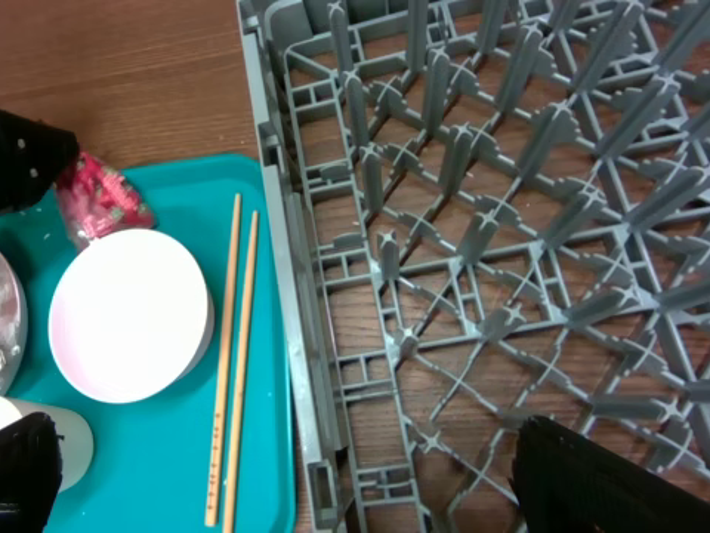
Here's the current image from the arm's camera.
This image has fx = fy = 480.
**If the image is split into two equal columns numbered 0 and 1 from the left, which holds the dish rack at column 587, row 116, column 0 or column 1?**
column 1

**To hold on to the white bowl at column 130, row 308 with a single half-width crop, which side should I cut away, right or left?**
right

